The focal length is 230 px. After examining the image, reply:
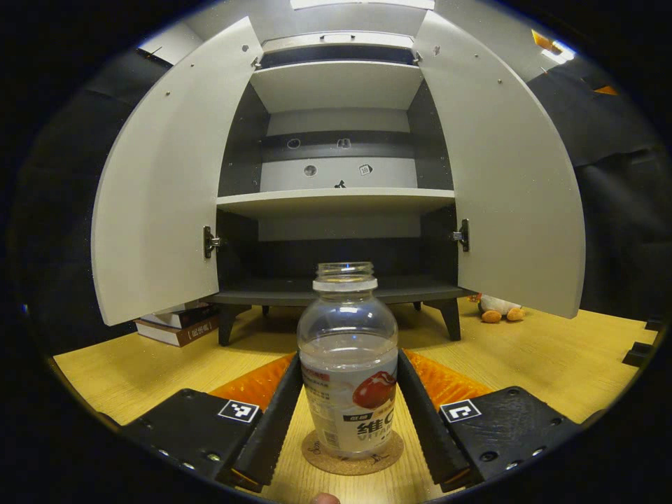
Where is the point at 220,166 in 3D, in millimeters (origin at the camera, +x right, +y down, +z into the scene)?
(-225, -186, 364)

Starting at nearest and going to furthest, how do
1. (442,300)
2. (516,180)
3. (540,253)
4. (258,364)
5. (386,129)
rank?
1. (540,253)
2. (516,180)
3. (258,364)
4. (442,300)
5. (386,129)

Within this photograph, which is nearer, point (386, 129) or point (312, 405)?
point (312, 405)

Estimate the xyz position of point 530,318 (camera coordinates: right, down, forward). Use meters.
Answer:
(0.511, 0.198, 0.398)

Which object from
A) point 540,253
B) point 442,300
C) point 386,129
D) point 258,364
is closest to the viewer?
point 540,253

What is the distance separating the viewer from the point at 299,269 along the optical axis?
634 mm

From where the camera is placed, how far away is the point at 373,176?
62.7 cm

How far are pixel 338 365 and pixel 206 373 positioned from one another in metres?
0.32

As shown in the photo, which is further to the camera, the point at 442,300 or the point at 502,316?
the point at 502,316

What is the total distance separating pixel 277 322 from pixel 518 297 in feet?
1.78

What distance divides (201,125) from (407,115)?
646 mm

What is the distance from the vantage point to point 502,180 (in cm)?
22.5

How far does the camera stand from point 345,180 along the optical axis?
629 mm

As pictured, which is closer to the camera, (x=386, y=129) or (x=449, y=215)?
(x=449, y=215)

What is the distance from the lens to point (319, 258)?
0.63 meters

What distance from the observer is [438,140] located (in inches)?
16.00

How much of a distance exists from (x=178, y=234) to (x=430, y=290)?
420 mm

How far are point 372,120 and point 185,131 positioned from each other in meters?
0.59

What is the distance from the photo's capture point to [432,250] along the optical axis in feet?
1.69

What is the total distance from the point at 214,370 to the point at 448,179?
59.6cm

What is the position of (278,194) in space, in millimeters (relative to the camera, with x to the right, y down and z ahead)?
(-99, -112, 365)

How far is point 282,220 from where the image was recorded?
61.5cm

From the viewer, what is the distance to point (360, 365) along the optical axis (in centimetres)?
10.0
